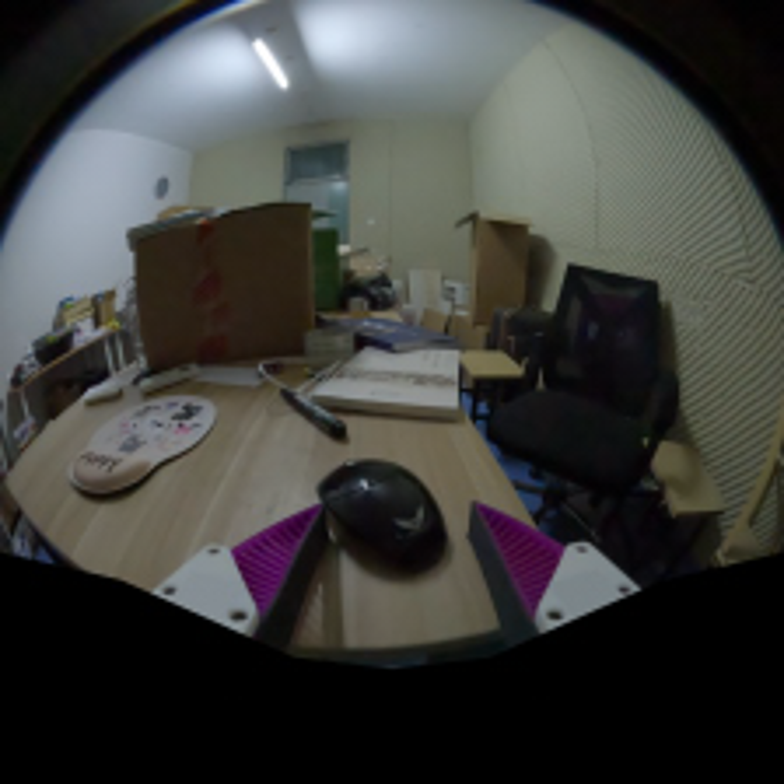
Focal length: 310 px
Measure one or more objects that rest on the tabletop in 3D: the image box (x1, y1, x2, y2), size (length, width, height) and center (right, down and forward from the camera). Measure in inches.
1. black computer mouse: [318, 458, 448, 570]; [3.1, 2.3, 1.5]; [-0.2, 3.2, 7.4] in

